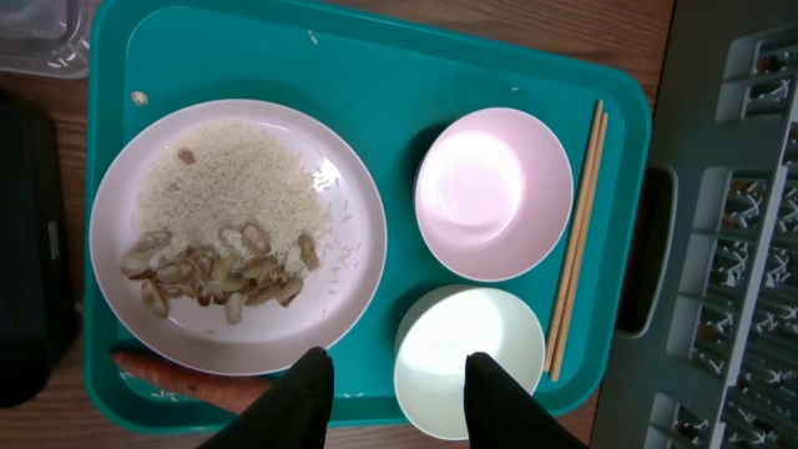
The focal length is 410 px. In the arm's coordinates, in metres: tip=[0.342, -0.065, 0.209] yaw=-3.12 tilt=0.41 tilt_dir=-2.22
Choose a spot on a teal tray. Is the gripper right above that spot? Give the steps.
Teal tray: at (389, 76)
Where the gripper would land: (324, 233)
Error right in the image ~ 0.049 m
Error up in the image ~ 0.114 m
Image right, in the arm's axes = (cos(yaw), sin(yaw)) = (cos(-3.12), sin(-3.12)) = (-1.000, -0.022)
Image up, in the arm's axes = (-sin(yaw), cos(yaw)) = (0.022, -1.000)
Move = error right * image right + error up * image up = 0.049 * (-1.000, -0.022) + 0.114 * (0.022, -1.000) = (-0.046, -0.115) m
Goal = tip + move = (0.342, -0.065) + (-0.046, -0.115) = (0.296, -0.180) m
Distance to move = sqrt((-0.046)**2 + (-0.115)**2) = 0.124 m
Lined up (within 0.02 m)? 0.124 >= 0.02, so no
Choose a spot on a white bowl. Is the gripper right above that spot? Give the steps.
White bowl: at (256, 347)
Where the gripper would land: (324, 233)
Error right in the image ~ -0.050 m
Error up in the image ~ -0.083 m
Image right, in the arm's axes = (cos(yaw), sin(yaw)) = (cos(-3.12), sin(-3.12)) = (-1.000, -0.022)
Image up, in the arm's axes = (-sin(yaw), cos(yaw)) = (0.022, -1.000)
Move = error right * image right + error up * image up = -0.050 * (-1.000, -0.022) + (-0.083) * (0.022, -1.000) = (0.048, 0.084) m
Goal = tip + move = (0.342, -0.065) + (0.048, 0.084) = (0.390, 0.019) m
Distance to move = sqrt(0.048**2 + 0.084**2) = 0.097 m
Lined up (within 0.02 m)? 0.097 >= 0.02, so no
